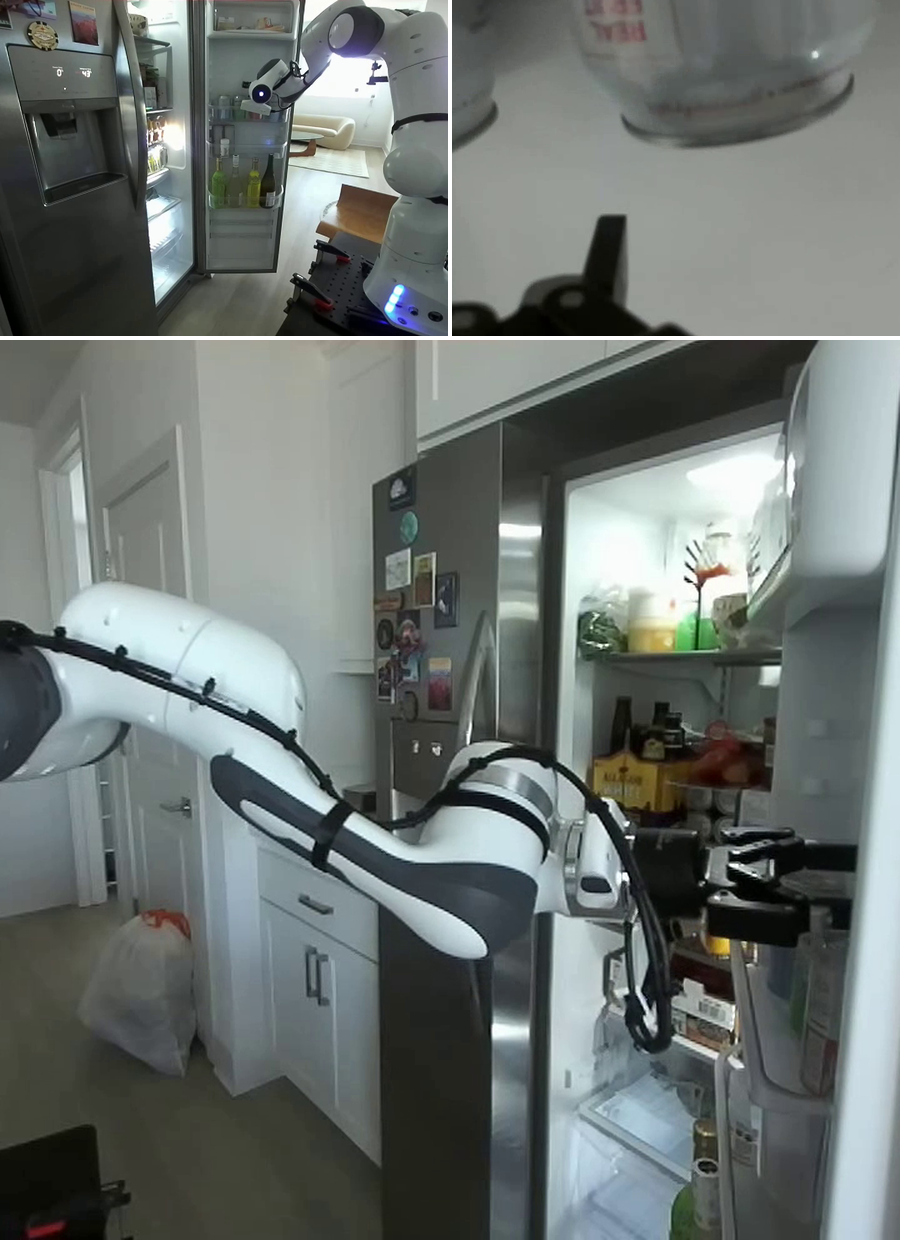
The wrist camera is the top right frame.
dist the white door wall @ (x=795, y=185) to pixel (x=596, y=152) (inches) = 2.6
the white door wall @ (x=795, y=185) compared to pixel (x=482, y=311), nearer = pixel (x=482, y=311)
camera-nearest of pixel (x=683, y=130) and pixel (x=596, y=152) = pixel (x=683, y=130)
